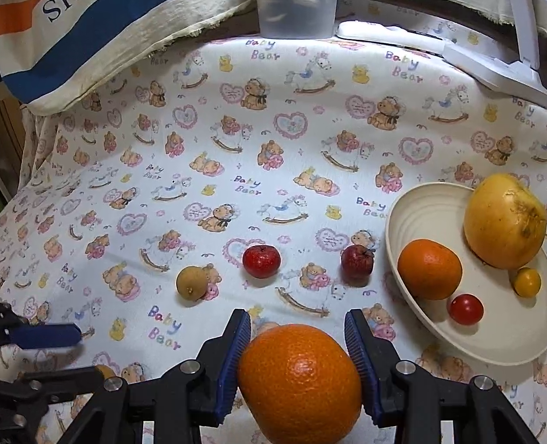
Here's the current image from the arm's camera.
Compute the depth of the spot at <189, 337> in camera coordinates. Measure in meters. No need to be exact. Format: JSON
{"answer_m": 0.17}
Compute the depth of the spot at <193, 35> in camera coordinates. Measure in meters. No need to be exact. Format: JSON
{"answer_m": 0.21}
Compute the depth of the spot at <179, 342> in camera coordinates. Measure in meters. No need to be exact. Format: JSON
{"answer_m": 0.17}
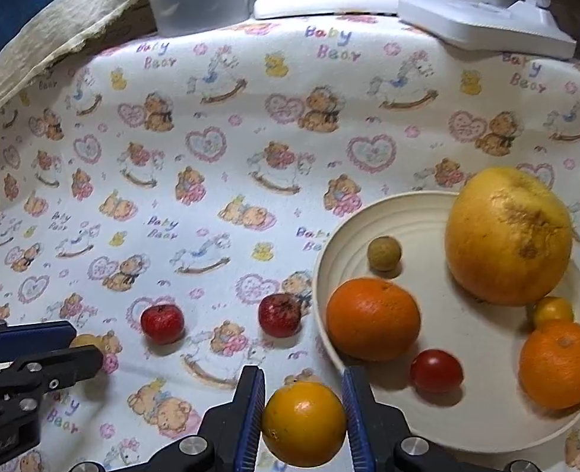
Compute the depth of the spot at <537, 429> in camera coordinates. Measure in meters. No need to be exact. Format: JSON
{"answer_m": 0.14}
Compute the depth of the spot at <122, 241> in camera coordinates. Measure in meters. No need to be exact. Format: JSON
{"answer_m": 0.29}
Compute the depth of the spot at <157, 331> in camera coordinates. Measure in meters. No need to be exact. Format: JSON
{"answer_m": 0.20}
